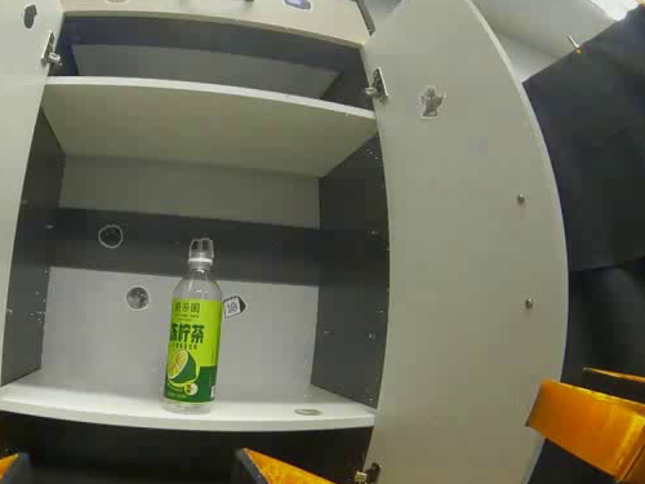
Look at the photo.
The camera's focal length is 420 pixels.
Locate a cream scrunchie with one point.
There isn't a cream scrunchie in this view.
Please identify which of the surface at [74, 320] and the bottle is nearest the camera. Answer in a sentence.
Between the surface at [74, 320] and the bottle, the one closer to the camera is the bottle.
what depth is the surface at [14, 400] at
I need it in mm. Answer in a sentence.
The surface at [14, 400] lies at roughly 305 millimeters from the camera.
